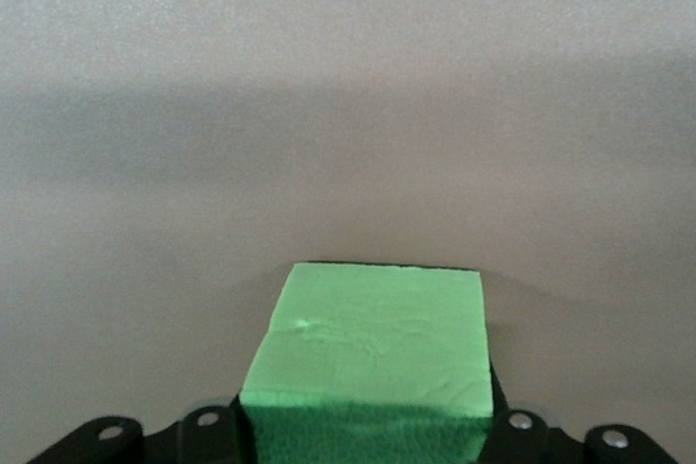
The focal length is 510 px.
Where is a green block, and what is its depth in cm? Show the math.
Position in the image: (368, 402)
Edge pixels: (245, 384), (490, 384)
Size in pixels = 490 - 245 = 245 px
True size ~ 5.9 cm
Distance = focal length * true size / size in pixels = 510 * 5.9 / 245 = 12.3 cm
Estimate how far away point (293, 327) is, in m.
0.14
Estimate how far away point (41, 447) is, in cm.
20.2
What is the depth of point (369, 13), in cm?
14.2
